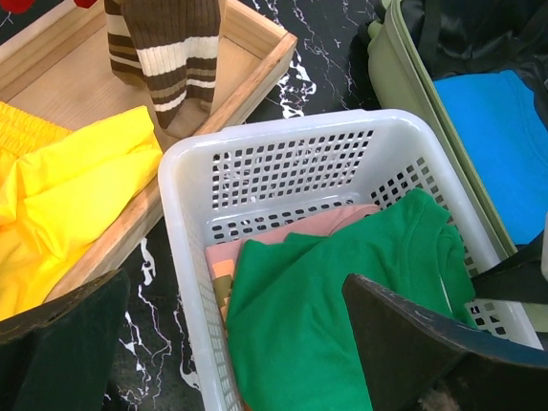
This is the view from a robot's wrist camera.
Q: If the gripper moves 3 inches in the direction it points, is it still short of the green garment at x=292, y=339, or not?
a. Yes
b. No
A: b
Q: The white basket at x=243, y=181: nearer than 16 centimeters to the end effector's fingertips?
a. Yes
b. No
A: b
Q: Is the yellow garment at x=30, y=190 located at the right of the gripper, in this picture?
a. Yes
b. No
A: b
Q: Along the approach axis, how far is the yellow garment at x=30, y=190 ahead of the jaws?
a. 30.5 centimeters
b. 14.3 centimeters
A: b
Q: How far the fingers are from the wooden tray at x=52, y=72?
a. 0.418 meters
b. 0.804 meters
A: a
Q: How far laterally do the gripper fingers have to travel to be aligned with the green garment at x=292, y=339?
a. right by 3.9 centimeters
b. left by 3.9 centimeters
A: a
